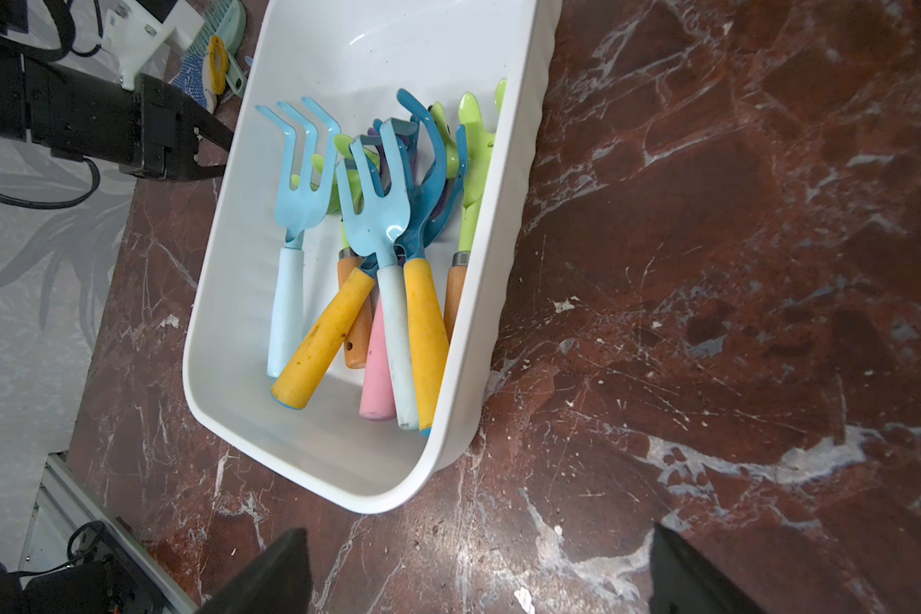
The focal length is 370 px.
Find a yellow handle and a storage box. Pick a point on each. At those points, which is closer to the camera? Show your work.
Yellow handle: at (306, 369), depth ≈ 25.2 cm
Storage box: at (342, 53), depth ≈ 34.4 cm
Compare the depths: 25.2 < 34.4
Closer to the camera: yellow handle
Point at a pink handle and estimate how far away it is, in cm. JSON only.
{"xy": [375, 404], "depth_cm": 25.0}
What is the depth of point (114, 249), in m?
0.613
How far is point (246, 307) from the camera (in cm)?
31.5
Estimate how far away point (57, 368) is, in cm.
57.4
